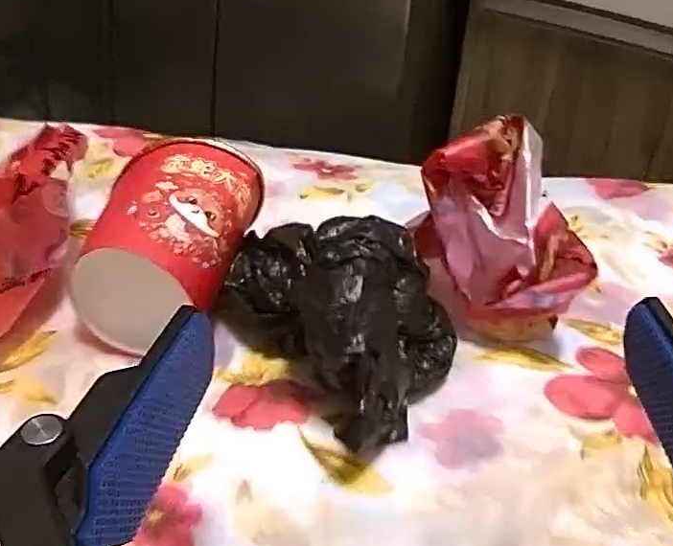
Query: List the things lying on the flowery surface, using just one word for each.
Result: Cup, bag, wrappers
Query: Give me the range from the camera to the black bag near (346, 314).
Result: It's roughly 194mm from the lens.
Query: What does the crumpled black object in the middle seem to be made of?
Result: Thin plastic
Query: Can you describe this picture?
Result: A red paper cup on its side, a crumpled black plastic bag and shiny red wrappers lie on a floral cloth, with blue and black gripper fingers in the foreground.
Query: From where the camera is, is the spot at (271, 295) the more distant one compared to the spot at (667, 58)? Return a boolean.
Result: False
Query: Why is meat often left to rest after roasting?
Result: Resting helps the meat keep more of its juices when it is cut.
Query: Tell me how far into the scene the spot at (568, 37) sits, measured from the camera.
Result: 710mm.
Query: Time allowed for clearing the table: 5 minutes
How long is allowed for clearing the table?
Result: The time allowed is 5 minutes.
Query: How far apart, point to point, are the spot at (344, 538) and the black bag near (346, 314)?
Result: It comes to 74mm.
